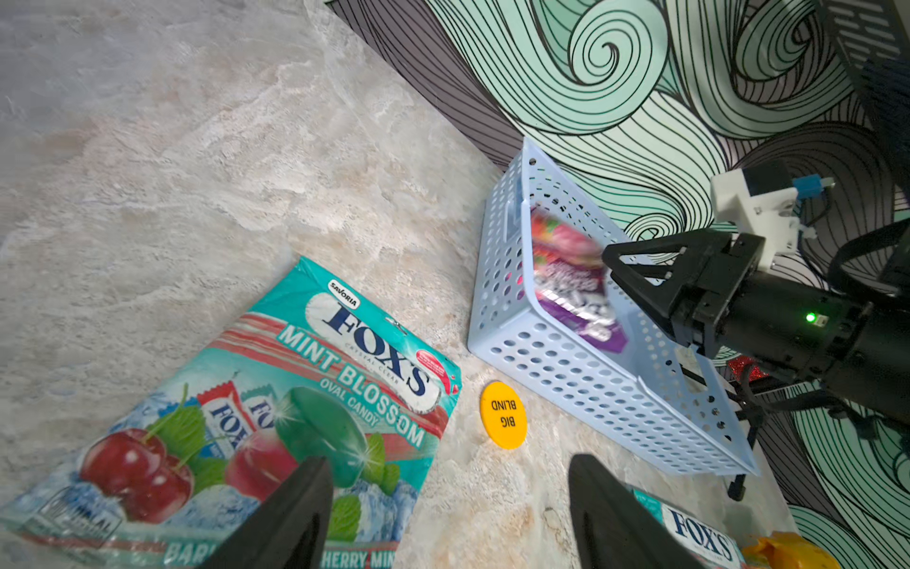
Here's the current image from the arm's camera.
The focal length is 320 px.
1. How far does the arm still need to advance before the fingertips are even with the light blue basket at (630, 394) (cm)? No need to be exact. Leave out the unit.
14
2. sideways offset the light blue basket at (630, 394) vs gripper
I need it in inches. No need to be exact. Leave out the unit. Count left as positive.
-6
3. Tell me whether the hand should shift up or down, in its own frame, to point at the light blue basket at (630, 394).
down
